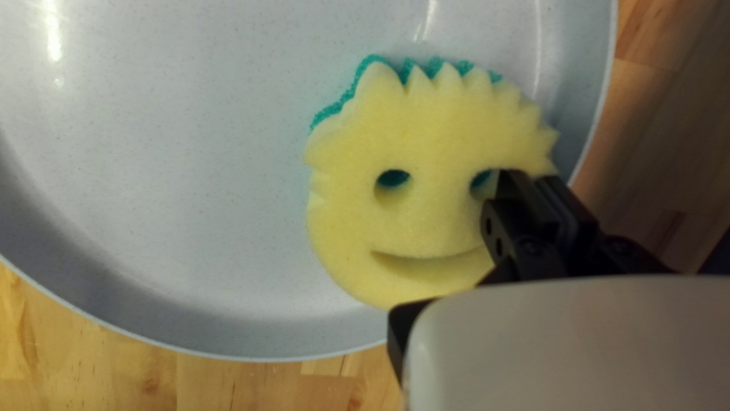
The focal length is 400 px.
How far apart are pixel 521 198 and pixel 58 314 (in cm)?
22.6

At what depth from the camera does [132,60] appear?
150 mm

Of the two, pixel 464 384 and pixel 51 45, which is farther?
pixel 51 45

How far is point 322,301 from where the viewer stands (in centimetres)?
21.3

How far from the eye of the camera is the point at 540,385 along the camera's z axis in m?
0.061

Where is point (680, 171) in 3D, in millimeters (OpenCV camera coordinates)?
(163, -17, 206)

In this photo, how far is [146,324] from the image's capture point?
18.7cm

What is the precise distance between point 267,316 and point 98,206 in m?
0.094

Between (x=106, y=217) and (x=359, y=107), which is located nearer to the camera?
(x=359, y=107)

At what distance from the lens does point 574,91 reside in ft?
0.532

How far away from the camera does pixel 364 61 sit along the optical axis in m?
0.154

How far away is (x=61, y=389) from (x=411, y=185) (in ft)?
0.770

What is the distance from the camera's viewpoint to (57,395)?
23.2 centimetres

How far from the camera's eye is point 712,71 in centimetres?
18.2

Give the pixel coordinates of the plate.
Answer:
(183, 168)

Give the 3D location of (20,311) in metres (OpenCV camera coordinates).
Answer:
(-0.170, 0.054, 0.201)

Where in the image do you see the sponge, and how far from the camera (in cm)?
(411, 220), 15.3 cm

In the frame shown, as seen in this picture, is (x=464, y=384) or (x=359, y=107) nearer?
(x=464, y=384)

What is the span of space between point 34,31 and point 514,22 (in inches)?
6.94
